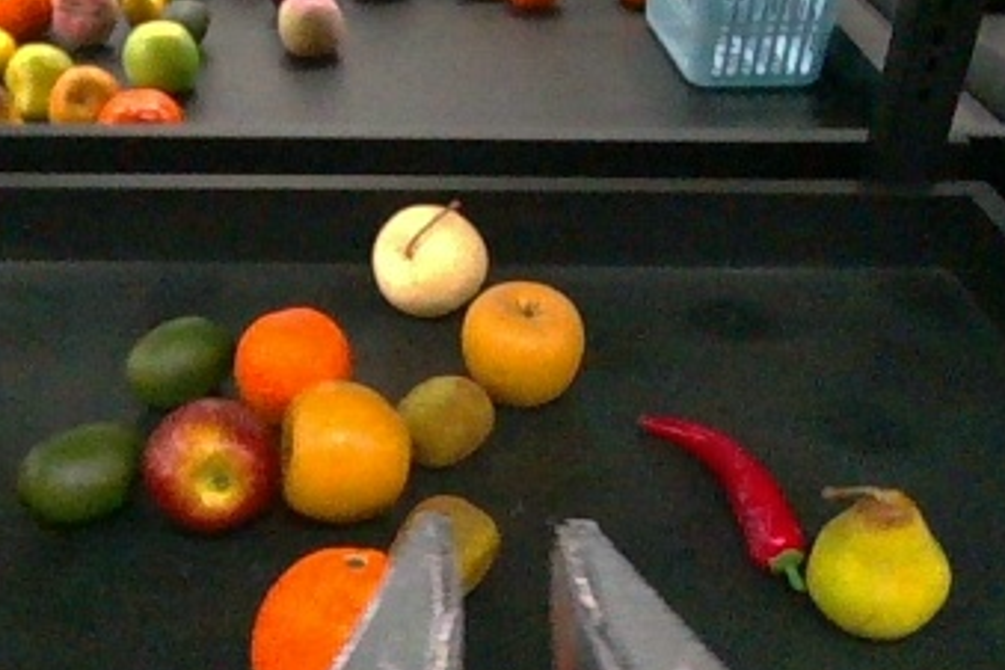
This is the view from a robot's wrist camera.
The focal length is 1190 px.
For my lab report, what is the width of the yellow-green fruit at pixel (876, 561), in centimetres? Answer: 7.4
